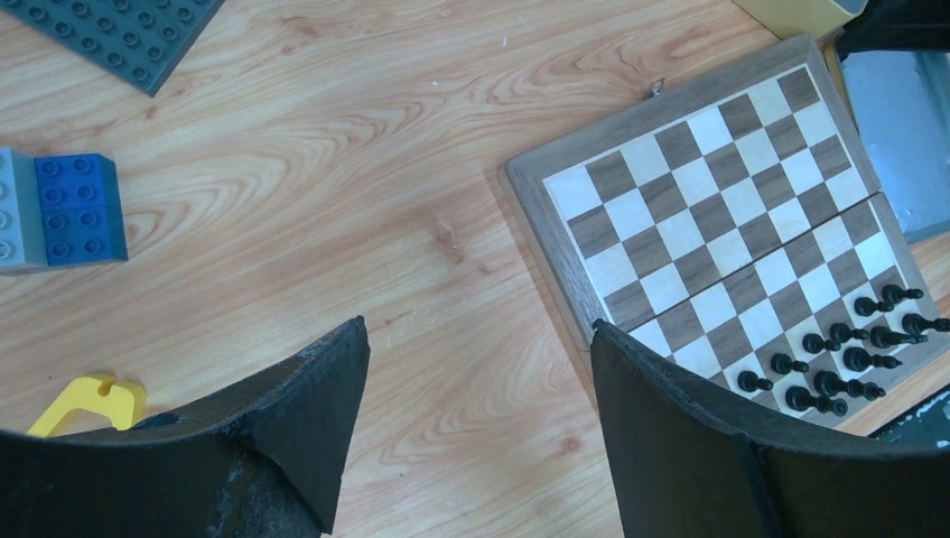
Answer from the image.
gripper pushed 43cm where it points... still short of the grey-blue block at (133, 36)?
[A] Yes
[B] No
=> B
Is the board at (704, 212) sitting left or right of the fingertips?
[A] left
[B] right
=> B
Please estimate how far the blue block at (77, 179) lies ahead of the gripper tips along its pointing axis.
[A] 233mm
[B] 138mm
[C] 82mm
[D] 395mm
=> B
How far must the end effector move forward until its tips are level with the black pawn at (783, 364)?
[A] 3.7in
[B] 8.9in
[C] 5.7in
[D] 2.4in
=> A
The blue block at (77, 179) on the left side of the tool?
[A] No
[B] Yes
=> B
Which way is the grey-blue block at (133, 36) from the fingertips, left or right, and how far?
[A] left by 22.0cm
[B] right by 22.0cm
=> A
